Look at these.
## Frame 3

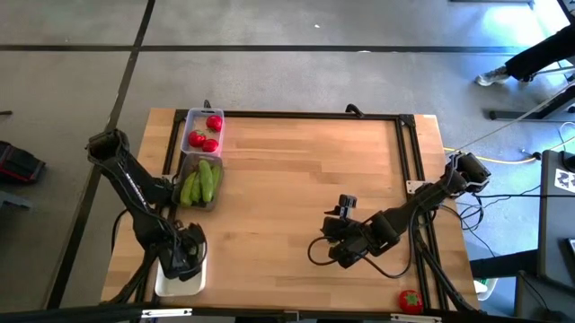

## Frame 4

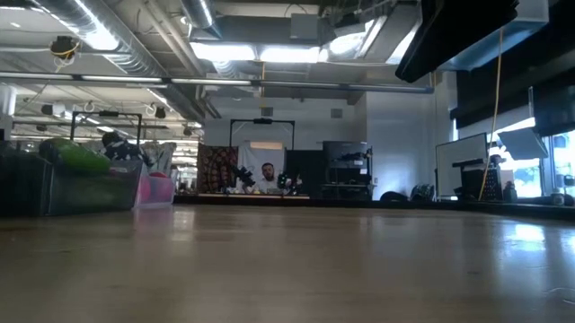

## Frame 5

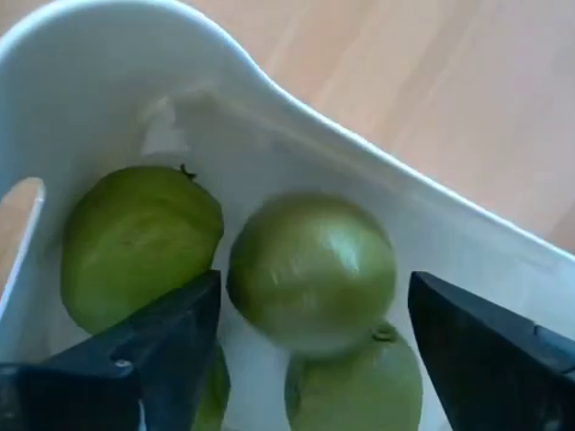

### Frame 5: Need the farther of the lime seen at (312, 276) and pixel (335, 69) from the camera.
That's pixel (335, 69).

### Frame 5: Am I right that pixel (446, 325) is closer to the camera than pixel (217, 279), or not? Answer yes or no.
yes

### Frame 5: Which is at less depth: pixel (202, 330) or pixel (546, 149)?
Should be pixel (202, 330).

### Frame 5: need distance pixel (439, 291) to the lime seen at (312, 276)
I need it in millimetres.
Estimated: 28 mm.

